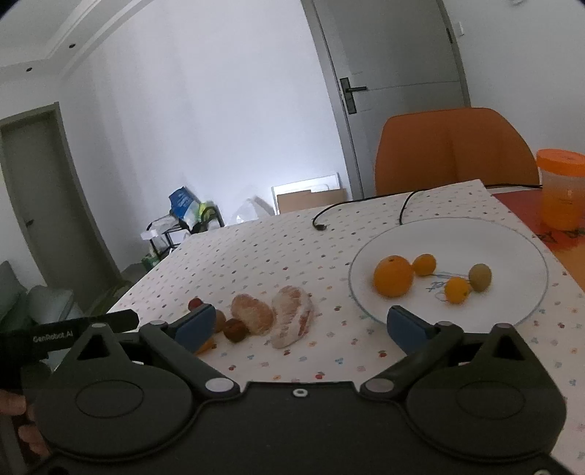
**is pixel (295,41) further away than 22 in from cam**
Yep.

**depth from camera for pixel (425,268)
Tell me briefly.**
Approximately 10.4 in.

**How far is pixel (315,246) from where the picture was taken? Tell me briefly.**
Pixel (315,246) sits about 16.2 in away.

